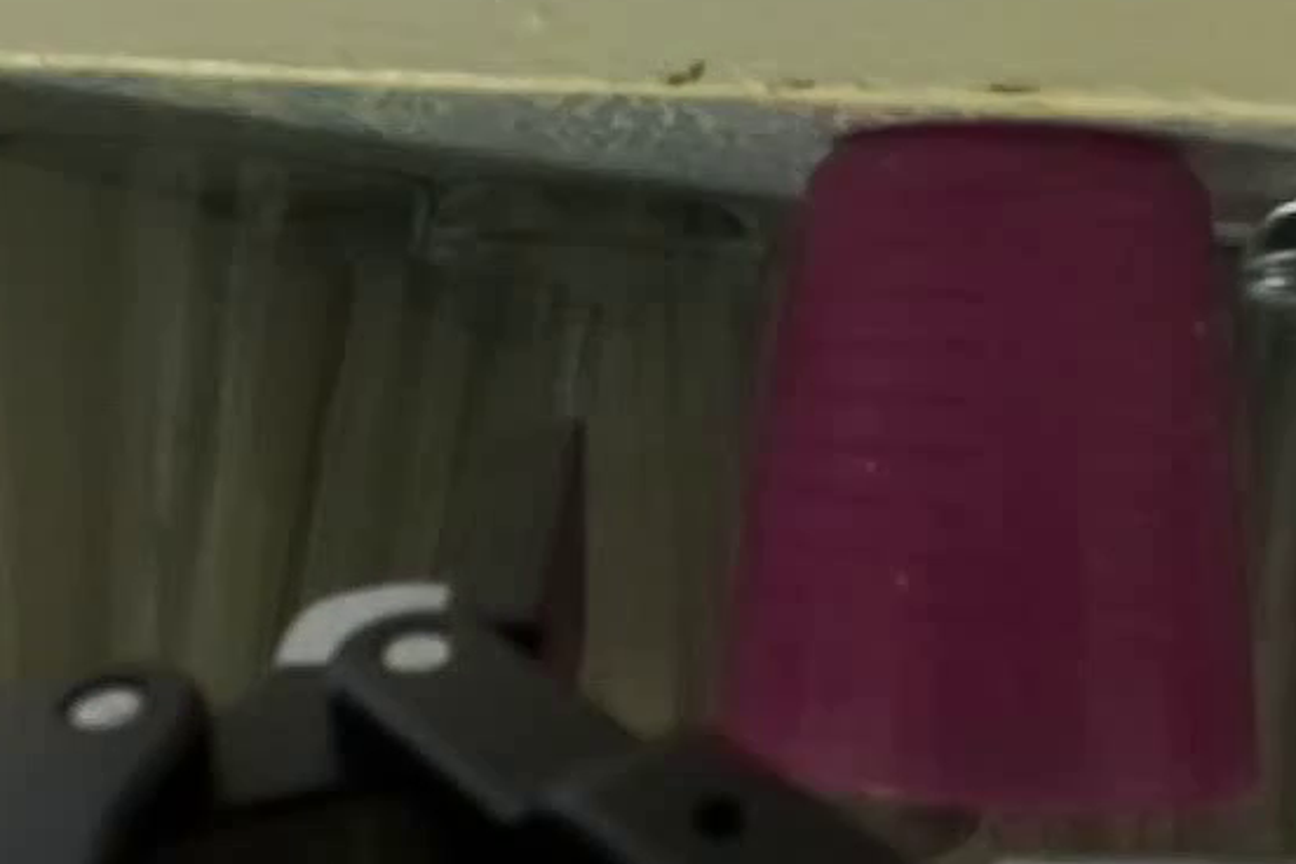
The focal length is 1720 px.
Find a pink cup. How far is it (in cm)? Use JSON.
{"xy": [989, 663], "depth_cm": 21.1}
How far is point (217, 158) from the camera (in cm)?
31.1
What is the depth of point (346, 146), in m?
0.290
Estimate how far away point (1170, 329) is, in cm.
23.3
